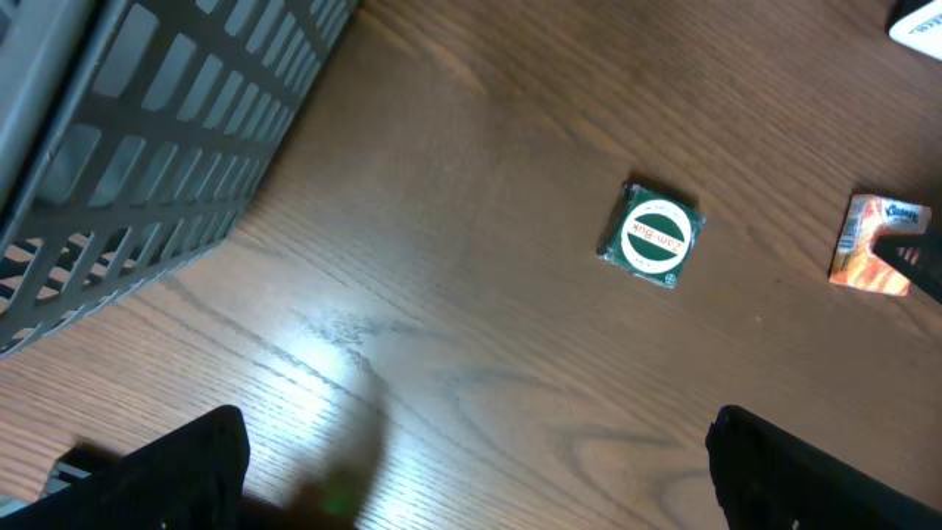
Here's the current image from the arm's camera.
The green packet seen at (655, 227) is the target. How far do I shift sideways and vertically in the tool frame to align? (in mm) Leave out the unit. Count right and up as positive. 137, -60
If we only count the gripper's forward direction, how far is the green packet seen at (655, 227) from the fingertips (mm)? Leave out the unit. 266
